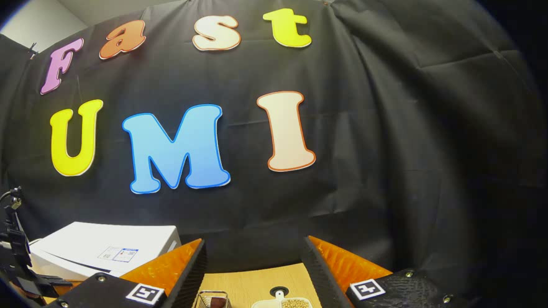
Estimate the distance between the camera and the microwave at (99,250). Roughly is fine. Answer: Approximately 11 inches.
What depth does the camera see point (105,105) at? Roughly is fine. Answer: Its depth is about 20 inches.
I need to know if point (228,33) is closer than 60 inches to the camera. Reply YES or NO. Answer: YES
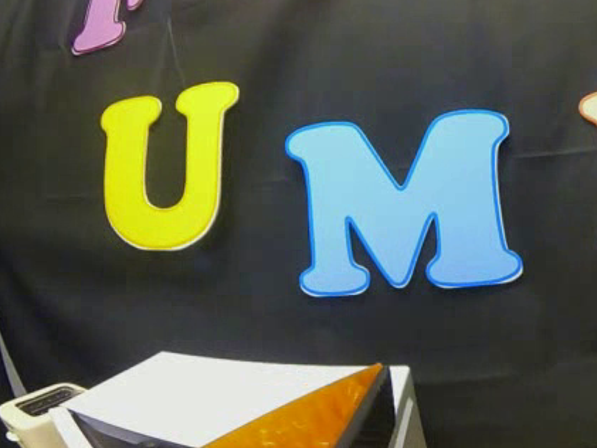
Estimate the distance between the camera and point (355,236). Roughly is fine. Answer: Approximately 29 inches.
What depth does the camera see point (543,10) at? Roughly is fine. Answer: Its depth is about 23 inches.
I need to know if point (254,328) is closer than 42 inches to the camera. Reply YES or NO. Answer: YES
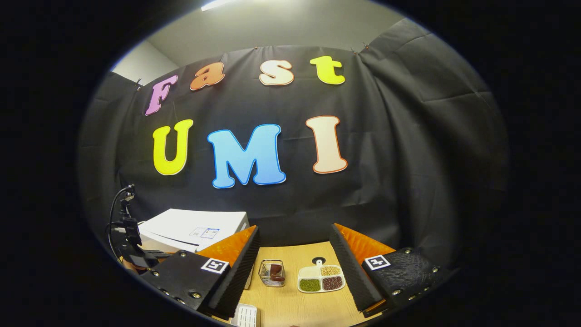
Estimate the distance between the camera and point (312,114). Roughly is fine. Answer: Approximately 26 inches.
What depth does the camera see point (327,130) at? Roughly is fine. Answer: Its depth is about 26 inches.
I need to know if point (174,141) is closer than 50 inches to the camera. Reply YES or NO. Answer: YES
